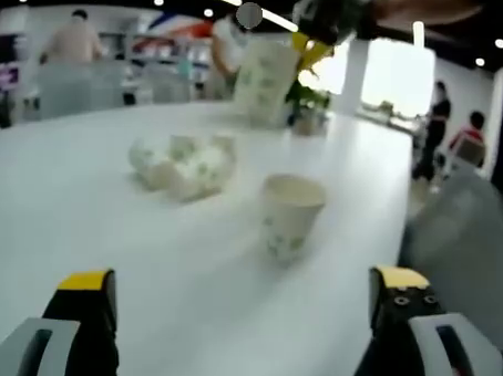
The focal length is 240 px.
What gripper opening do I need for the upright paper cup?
approx. 6 cm
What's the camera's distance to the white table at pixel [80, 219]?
approx. 28 cm
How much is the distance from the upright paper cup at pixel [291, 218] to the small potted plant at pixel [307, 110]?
approx. 74 cm
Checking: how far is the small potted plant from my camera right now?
approx. 87 cm
